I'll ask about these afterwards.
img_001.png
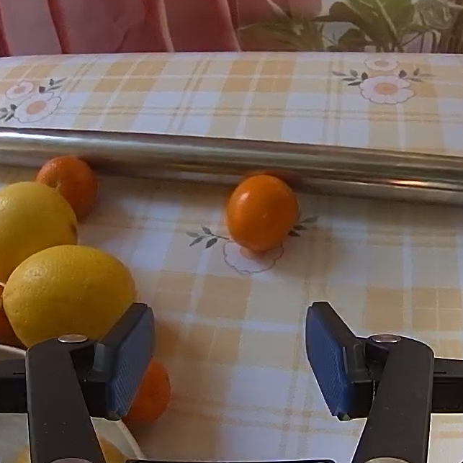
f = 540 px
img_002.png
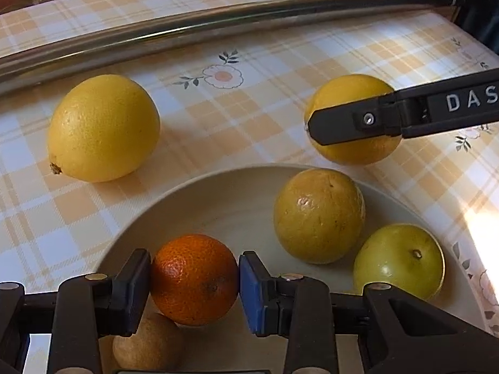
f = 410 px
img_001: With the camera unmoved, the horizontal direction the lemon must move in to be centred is right.
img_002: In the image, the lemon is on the left.
